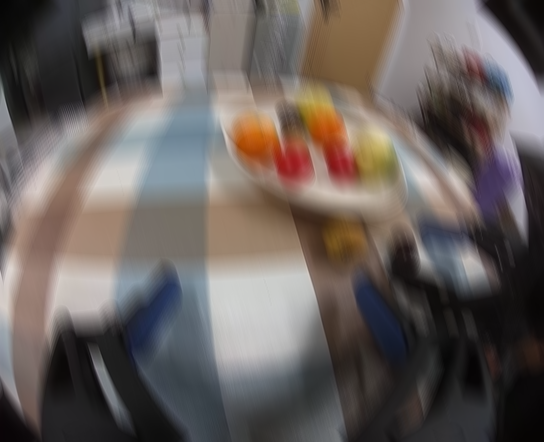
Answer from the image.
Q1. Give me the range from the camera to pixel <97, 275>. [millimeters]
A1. 122 mm

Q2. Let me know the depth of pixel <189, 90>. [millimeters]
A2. 357 mm

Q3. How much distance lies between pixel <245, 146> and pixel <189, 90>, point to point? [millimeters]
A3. 282 mm

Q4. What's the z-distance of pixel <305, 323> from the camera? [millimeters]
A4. 131 mm

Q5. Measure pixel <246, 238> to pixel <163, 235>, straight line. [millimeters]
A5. 70 mm

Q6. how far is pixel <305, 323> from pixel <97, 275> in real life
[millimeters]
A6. 167 mm

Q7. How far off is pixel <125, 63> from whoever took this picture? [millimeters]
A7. 1104 mm

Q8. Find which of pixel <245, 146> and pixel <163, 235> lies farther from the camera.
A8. pixel <245, 146>

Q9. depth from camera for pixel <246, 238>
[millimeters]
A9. 169 mm

